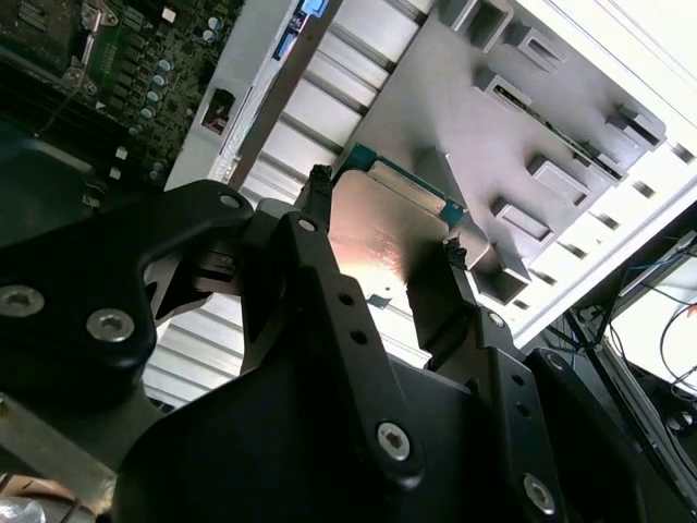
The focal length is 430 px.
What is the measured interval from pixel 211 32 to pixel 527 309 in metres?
0.40

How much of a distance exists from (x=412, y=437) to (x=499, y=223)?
369 mm

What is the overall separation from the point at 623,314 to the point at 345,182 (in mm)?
1548

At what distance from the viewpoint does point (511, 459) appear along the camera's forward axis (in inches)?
2.77

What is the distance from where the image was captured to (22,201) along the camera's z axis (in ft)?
0.97

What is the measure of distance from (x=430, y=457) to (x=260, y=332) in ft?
0.16

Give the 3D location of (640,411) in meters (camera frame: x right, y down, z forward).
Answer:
(0.762, 0.393, 1.106)

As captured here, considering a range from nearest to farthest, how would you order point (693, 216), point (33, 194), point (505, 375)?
point (505, 375) < point (33, 194) < point (693, 216)

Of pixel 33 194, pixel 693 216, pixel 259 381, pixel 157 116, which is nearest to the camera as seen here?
pixel 259 381

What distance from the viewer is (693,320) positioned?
54.96 inches

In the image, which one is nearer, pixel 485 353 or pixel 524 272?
pixel 485 353

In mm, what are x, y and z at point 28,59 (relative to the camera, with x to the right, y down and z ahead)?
(-235, -148, 316)

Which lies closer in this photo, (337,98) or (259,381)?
(259,381)

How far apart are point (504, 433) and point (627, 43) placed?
1.189 feet

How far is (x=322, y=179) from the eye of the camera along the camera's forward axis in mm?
139

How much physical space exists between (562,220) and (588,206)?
0.03 meters

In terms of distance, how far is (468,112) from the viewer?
348mm

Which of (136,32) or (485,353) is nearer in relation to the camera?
(485,353)

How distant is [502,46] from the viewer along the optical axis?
32.0 centimetres

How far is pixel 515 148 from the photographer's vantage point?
0.36m

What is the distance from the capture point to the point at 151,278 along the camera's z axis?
0.08 m

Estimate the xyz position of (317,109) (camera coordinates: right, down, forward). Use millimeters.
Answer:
(-24, -124, 357)

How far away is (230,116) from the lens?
19.2 centimetres
